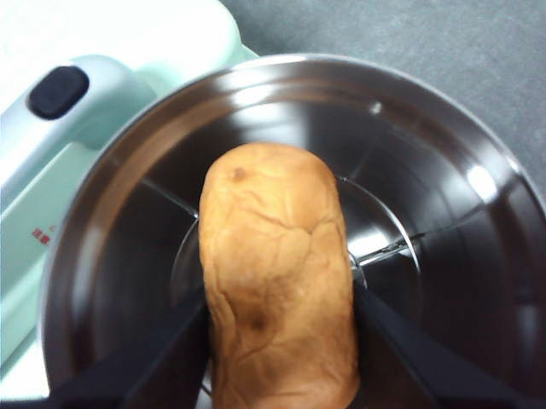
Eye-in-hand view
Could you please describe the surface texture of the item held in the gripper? Its surface is wrinkled and creased, with a few darker spots.
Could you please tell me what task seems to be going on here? The gripper seems to be placing a food-like item into a round metal container or lifting it out.
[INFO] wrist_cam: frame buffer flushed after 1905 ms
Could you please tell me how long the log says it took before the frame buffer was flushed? The log says the frame buffer was flushed after 1905 ms.
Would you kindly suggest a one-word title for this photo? Cooking
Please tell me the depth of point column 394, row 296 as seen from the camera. 0.167 meters.
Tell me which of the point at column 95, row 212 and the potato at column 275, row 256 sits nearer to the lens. The potato.
